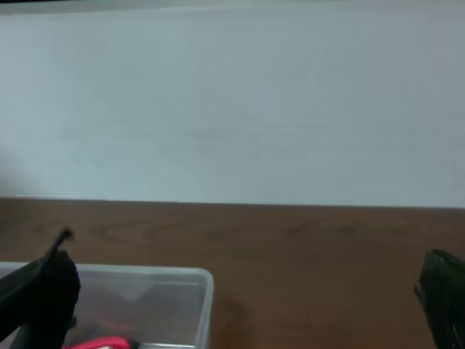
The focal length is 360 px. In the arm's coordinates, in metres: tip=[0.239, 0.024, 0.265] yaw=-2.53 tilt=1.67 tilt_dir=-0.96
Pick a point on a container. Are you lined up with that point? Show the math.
Container: at (144, 304)
Going straight down, the gripper lands: below the image
Error right in the image: about -0.124 m
Error up in the image: about 0.226 m
Image right, in the arm's axes = (cos(yaw), sin(yaw)) = (cos(-2.53), sin(-2.53)) = (-0.819, -0.574)
Image up, in the arm's axes = (-sin(yaw), cos(yaw)) = (0.574, -0.819)
Move = error right * image right + error up * image up = -0.124 * (-0.819, -0.574) + 0.226 * (0.574, -0.819) = (0.231, -0.114) m
Goal = tip + move = (0.239, 0.024) + (0.231, -0.114) = (0.470, -0.090) m
Distance to move = sqrt(0.231^2 + (-0.114)^2) = 0.258 m
Lined up (within 0.02 m)? 0.258 >= 0.02, so no
